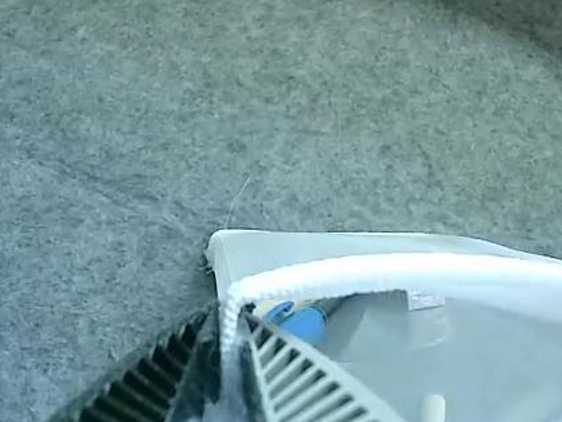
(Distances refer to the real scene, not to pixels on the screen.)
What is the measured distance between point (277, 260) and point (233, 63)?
13.2 cm

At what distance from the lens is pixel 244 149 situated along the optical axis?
0.35 m

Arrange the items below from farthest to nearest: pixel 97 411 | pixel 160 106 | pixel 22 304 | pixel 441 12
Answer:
pixel 441 12 → pixel 160 106 → pixel 22 304 → pixel 97 411

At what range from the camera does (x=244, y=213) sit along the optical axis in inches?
13.36

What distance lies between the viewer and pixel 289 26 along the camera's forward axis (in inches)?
15.48

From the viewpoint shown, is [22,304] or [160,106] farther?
[160,106]

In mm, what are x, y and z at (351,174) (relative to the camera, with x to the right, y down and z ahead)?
(41, -22, 360)

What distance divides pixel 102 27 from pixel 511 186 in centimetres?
26.4

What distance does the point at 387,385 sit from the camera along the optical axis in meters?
0.30

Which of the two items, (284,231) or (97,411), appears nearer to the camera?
(97,411)

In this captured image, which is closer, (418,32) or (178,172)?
(178,172)

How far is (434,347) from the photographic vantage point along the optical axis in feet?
1.00

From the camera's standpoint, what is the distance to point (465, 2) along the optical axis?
0.42 m

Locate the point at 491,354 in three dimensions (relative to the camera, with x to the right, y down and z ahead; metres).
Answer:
(0.106, 0.072, 0.311)

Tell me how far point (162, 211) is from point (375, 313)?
12.7 cm

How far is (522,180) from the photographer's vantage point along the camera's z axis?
378 mm

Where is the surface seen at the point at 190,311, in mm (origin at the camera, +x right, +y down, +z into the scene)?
(-47, 52, 312)

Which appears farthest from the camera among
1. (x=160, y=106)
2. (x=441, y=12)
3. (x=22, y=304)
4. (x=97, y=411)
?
(x=441, y=12)

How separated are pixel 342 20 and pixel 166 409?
1.132 ft

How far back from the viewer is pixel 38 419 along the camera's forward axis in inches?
11.04

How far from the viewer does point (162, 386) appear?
0.11 metres

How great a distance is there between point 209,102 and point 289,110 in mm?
49

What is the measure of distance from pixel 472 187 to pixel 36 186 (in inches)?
9.87
